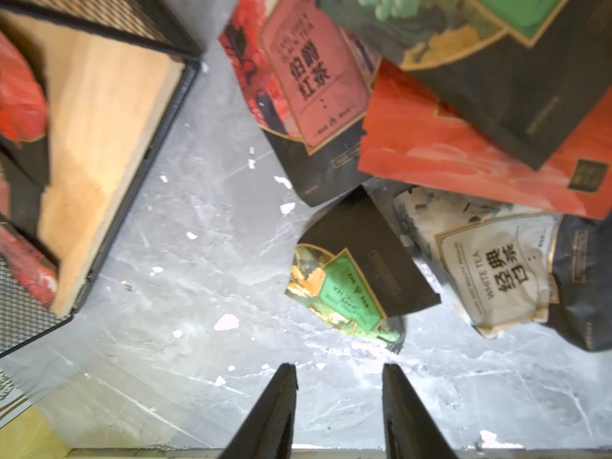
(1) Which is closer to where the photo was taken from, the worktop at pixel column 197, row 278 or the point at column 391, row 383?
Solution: the point at column 391, row 383
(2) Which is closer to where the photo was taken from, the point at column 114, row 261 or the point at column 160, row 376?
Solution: the point at column 114, row 261
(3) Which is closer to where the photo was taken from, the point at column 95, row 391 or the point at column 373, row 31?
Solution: the point at column 373, row 31
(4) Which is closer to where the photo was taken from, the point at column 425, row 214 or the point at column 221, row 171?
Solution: the point at column 425, row 214
